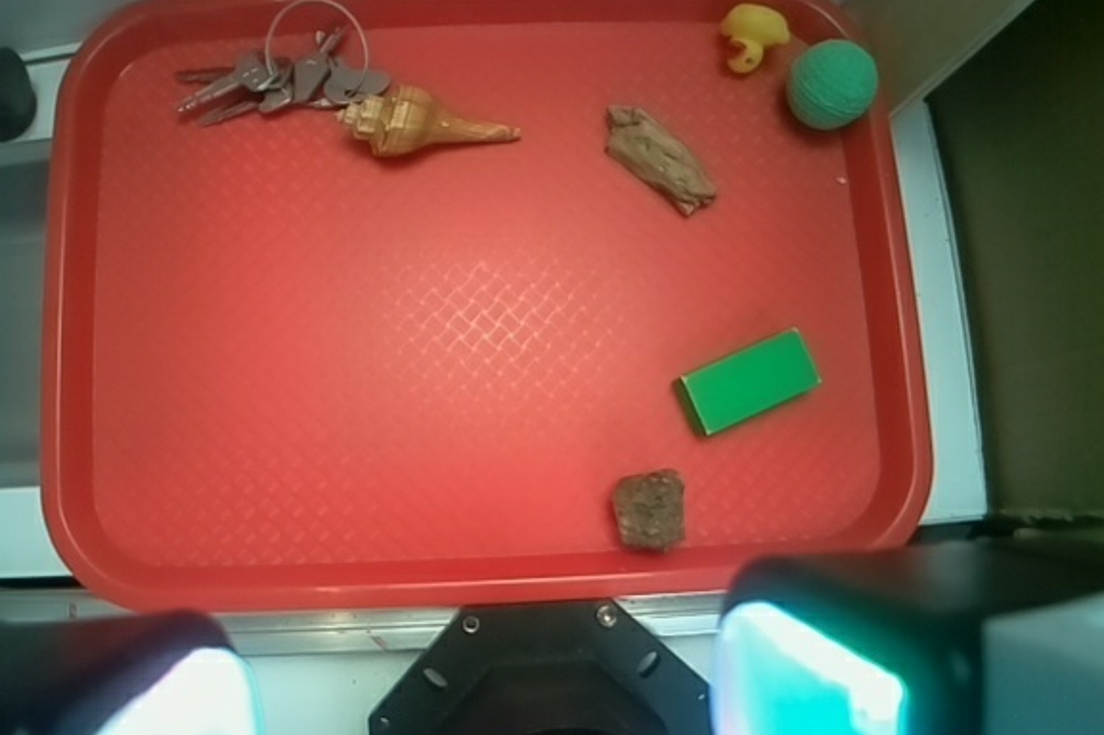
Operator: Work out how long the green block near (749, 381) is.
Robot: 6 centimeters
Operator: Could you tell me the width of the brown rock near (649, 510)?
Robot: 3 centimeters
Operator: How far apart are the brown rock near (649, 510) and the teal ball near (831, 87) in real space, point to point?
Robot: 21 centimeters
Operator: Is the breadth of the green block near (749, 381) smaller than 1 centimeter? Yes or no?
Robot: No
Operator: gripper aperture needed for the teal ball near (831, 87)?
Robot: 4 centimeters
